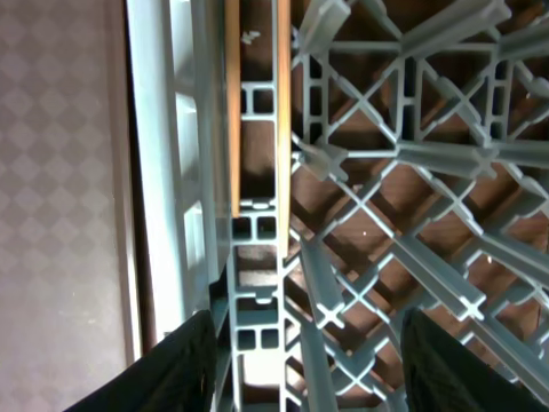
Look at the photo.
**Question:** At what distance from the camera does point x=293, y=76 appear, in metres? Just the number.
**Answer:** 0.190

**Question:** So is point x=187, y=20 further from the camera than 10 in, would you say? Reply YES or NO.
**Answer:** NO.

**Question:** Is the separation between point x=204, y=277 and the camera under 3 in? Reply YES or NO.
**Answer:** NO.

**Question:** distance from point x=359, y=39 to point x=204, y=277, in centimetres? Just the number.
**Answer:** 14.5

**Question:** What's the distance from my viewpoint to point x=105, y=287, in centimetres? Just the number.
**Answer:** 22.6

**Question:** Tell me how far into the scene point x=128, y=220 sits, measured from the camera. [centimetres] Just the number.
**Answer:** 21.6

